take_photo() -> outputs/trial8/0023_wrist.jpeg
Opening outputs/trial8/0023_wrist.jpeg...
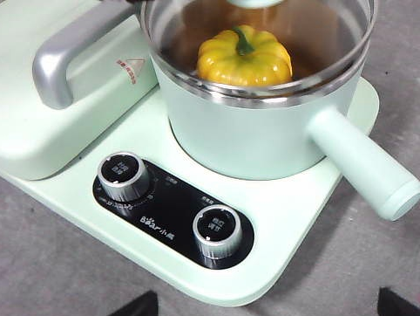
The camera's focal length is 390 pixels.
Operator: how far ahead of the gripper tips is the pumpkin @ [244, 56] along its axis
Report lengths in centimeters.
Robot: For the fingertips to be even with the pumpkin @ [244, 56], the arm must advance 23.0 cm.
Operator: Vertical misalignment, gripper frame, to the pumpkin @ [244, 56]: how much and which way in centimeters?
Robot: According to the wrist camera, the pumpkin @ [244, 56] sits relative to the claw's center line at 7.1 cm up.
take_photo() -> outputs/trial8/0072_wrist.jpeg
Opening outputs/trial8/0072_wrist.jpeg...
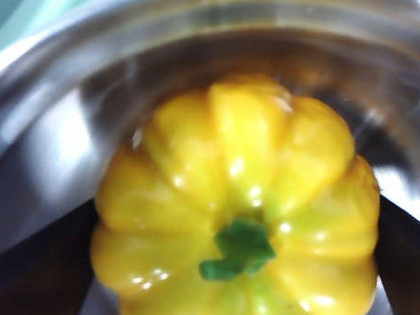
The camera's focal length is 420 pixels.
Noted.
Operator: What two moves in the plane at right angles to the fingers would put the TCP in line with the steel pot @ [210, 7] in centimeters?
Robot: Pointing the fingers straight at the steel pot @ [210, 7] calls for a shift of 0.7 cm to the left and 5.7 cm up.
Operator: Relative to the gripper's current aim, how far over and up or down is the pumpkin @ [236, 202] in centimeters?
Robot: Relative to where the gripper currently aims, the pumpkin @ [236, 202] lies 0.1 cm to the left and 1.8 cm up.
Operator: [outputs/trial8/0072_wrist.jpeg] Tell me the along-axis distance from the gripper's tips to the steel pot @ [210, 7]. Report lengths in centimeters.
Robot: Counting only the direction the gripper points, the steel pot @ [210, 7] is ahead of the jaw tips by 0.9 cm.
